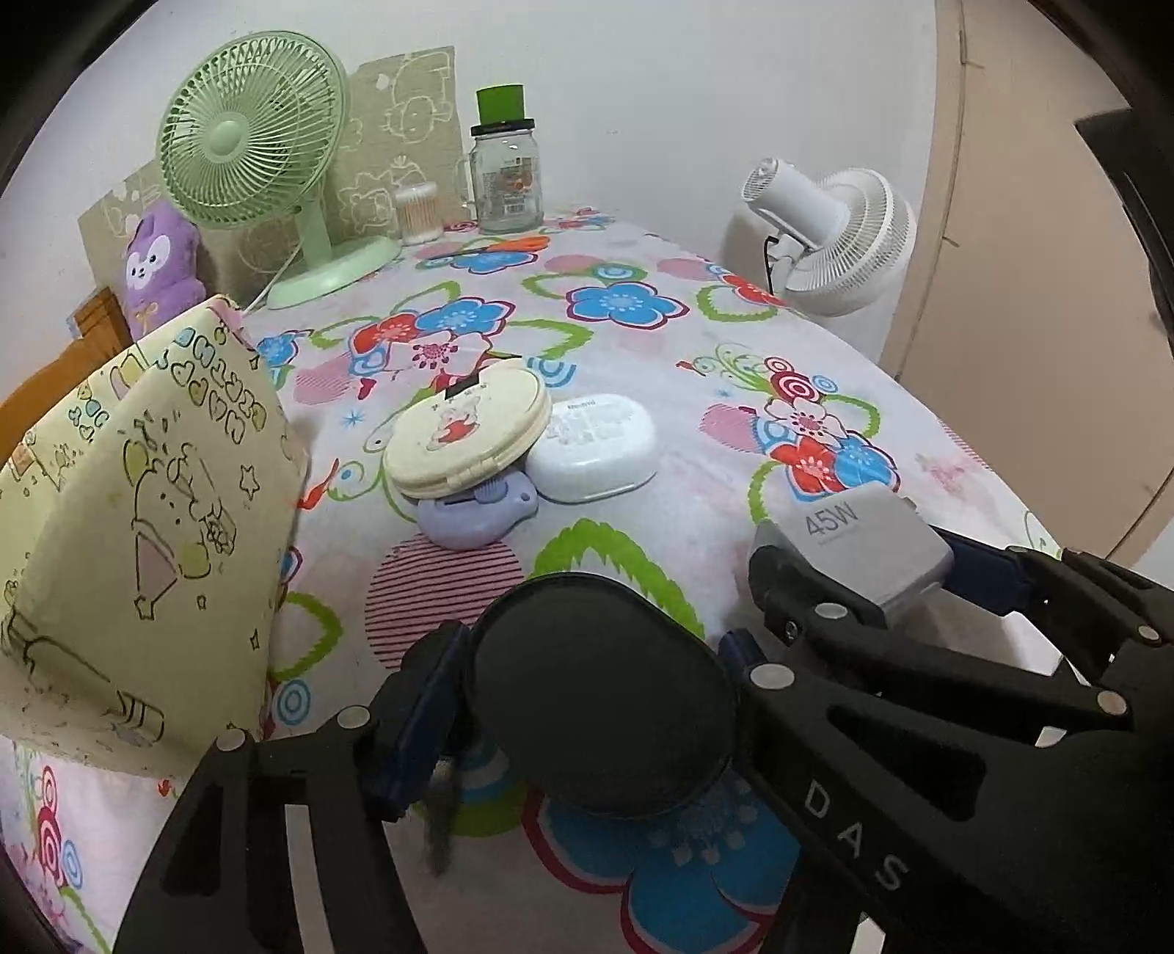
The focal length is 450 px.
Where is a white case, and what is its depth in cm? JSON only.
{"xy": [595, 448], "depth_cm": 15.8}
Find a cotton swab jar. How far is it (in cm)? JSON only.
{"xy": [419, 213], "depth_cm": 43.0}
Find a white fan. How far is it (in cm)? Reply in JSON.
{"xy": [830, 228], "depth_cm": 51.4}
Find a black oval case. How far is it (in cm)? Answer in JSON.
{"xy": [602, 690], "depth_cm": 10.6}
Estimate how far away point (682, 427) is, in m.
0.19
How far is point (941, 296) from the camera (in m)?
0.76
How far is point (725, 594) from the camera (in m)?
0.14
